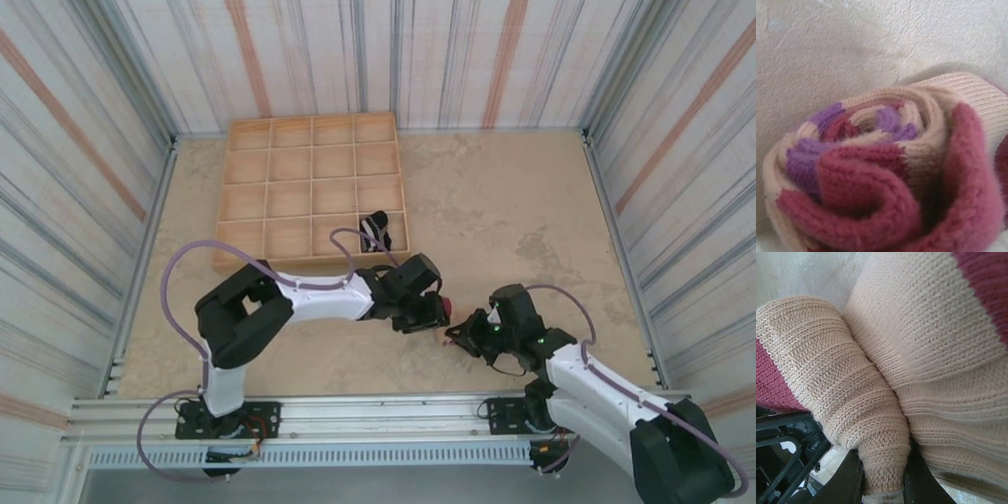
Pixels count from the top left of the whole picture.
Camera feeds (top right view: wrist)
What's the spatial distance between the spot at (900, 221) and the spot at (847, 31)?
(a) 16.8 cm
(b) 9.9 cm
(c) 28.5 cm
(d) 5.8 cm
d
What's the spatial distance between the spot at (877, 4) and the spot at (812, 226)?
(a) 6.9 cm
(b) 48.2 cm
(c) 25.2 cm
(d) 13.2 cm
a
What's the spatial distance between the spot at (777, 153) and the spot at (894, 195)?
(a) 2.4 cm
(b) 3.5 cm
b
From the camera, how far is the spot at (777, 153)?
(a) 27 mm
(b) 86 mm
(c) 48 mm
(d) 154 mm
b
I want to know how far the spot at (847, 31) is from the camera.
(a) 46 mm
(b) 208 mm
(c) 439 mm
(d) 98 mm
d
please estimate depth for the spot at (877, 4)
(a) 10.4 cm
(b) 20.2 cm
a
